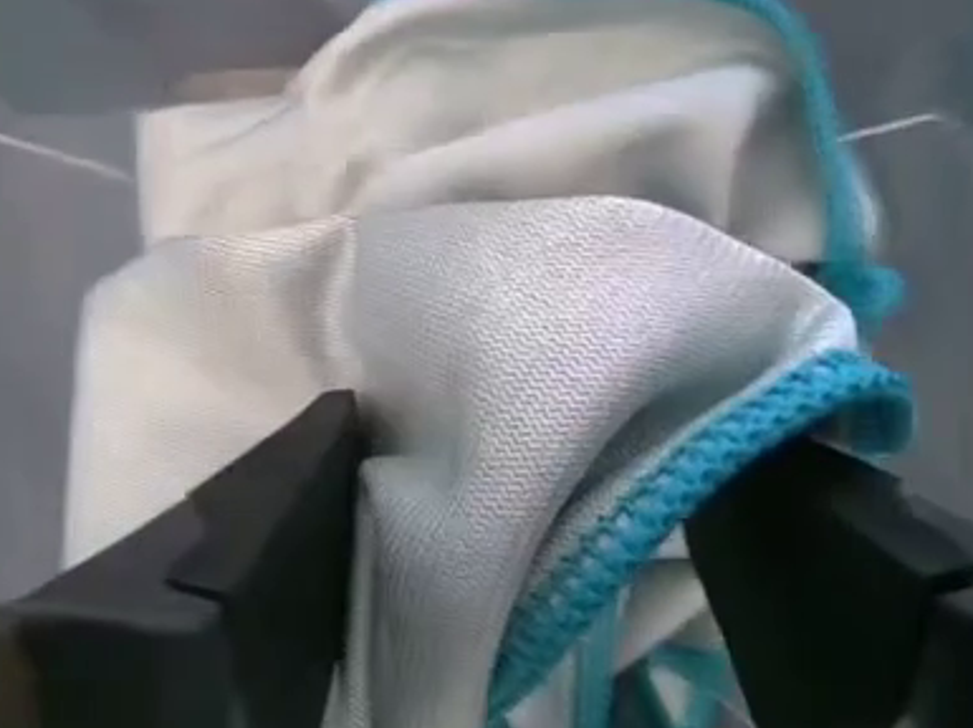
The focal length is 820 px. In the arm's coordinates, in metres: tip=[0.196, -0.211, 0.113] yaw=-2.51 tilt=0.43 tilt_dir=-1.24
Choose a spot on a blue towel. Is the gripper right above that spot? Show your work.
Blue towel: at (529, 337)
Where the gripper would land: (509, 439)
Error right in the picture ≈ -0.005 m (as if seen from straight overhead; perspective puts the point's pixel right of the landing spot)
Error up in the picture ≈ 0.014 m
Picture right, in the arm's axes = (cos(yaw), sin(yaw)) = (cos(-2.51), sin(-2.51)) = (-0.807, -0.590)
Picture up, in the arm's axes = (-sin(yaw), cos(yaw)) = (0.590, -0.807)
Move = error right × picture right + error up × picture up = -0.005 × (-0.807, -0.590) + 0.014 × (0.590, -0.807) = (0.012, -0.008) m
Target = tip + move = (0.196, -0.211) + (0.012, -0.008) = (0.208, -0.219) m
Distance to move = √(0.012² + (-0.008)²) = 0.014 m
Lined up (within 0.02 m)? 0.014 < 0.02, so yes
